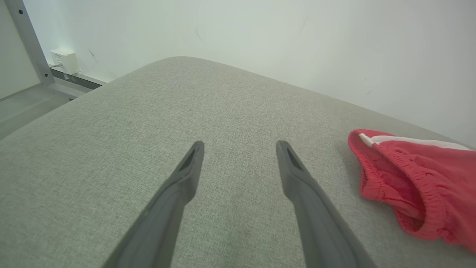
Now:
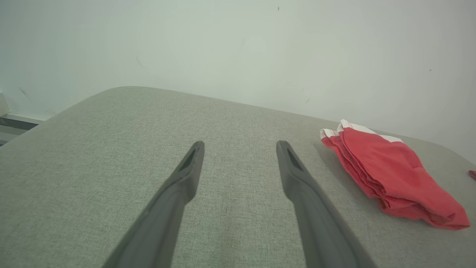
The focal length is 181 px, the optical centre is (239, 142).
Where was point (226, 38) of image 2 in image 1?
[292, 12]
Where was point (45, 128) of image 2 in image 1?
[115, 86]
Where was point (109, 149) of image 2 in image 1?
[173, 114]
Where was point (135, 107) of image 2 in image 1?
[195, 76]
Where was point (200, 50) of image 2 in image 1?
[261, 23]
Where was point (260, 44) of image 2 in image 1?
[331, 20]
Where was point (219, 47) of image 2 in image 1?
[282, 22]
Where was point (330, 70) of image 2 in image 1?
[409, 59]
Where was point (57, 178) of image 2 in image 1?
[127, 134]
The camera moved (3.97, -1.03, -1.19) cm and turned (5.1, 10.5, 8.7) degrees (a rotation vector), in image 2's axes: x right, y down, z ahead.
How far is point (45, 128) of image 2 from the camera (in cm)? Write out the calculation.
Match in image 1: (115, 86)
Lens distortion: too large to triangulate
Depth ≈ 27.7 cm
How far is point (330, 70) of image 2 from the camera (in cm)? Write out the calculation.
Match in image 1: (409, 59)
Lens distortion: too large to triangulate
Depth ≈ 59.4 cm
